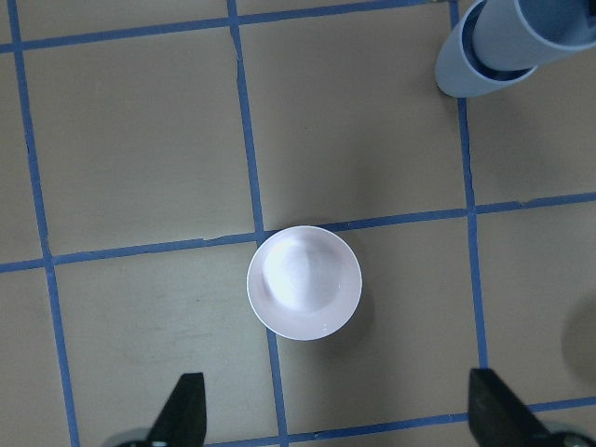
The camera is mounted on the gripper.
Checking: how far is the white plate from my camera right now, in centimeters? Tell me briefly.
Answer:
Roughly 49.1 cm.
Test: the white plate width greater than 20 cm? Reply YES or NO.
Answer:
NO
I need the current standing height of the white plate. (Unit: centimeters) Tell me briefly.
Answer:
I'd say 3.9 cm.
